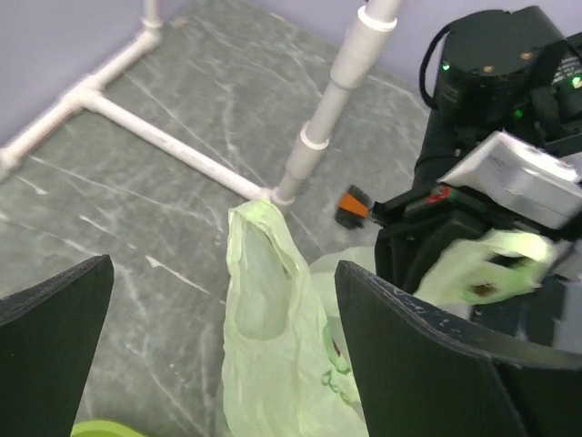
the plastic bag located at <286, 372> approach depth from the jaw tips: 1.9 cm
sideways alignment to the plastic bag located at <286, 372>: right 4.2 cm
